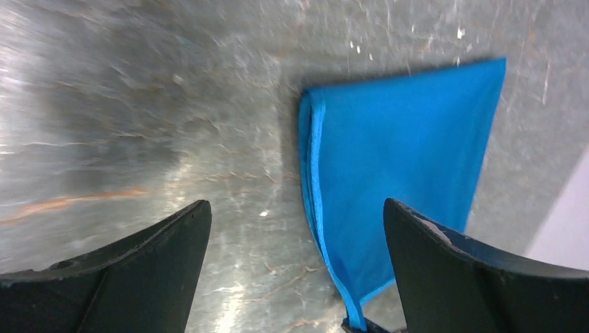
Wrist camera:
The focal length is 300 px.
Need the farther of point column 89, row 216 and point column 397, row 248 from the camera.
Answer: point column 89, row 216
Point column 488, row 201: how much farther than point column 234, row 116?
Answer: 26.0 cm
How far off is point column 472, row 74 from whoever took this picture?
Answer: 27.5 cm
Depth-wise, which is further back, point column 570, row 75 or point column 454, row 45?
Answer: point column 570, row 75
